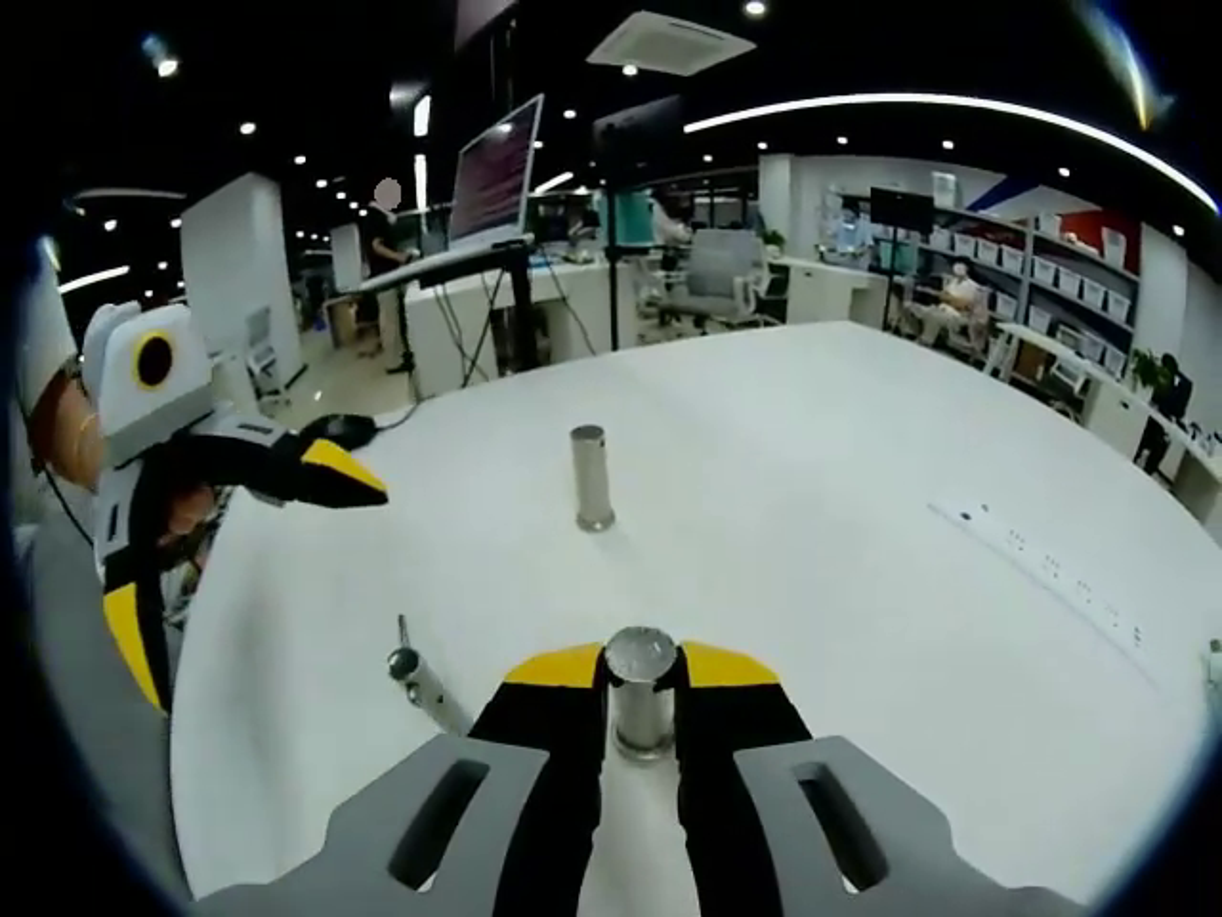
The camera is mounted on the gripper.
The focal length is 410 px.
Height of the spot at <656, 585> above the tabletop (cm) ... 0.0
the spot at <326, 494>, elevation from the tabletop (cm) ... 8.4
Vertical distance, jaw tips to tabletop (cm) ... 4.9
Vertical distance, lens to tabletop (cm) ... 16.9
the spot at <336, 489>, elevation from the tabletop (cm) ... 8.6
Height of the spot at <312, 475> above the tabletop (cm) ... 9.4
